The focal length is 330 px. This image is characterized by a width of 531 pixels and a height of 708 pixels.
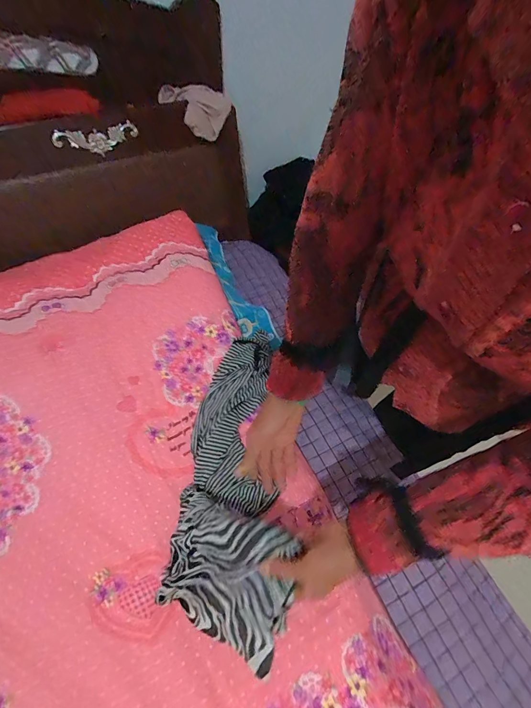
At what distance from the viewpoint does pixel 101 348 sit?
68.7 cm

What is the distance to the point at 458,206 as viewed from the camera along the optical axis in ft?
0.782

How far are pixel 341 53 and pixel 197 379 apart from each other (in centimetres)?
109.2

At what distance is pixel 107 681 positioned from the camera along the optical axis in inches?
19.53

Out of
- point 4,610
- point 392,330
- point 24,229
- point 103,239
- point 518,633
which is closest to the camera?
point 392,330

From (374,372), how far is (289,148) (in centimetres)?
94.9

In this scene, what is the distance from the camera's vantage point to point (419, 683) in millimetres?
510

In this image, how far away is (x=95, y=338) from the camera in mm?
691

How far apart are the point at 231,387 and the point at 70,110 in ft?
2.476

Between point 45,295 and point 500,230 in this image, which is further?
point 45,295

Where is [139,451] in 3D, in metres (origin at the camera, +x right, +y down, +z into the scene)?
(-0.242, 0.189, 0.646)

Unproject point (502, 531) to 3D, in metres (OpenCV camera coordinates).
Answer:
(0.221, 0.166, 0.313)

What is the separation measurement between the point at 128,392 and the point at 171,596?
366mm

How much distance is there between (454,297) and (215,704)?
63.0 cm

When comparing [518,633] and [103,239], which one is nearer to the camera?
[518,633]

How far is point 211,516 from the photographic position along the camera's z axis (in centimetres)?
51.4

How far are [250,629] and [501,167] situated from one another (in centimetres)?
53.1

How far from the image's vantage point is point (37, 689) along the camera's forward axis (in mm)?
486

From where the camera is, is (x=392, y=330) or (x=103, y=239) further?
(x=103, y=239)

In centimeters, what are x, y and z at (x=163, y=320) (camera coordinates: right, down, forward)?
(-21.8, -7.1, 71.8)

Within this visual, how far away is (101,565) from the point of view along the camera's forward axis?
56.9cm

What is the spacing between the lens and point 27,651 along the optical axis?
19.93 inches

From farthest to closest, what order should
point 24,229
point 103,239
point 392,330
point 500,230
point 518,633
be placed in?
point 24,229 → point 103,239 → point 518,633 → point 392,330 → point 500,230
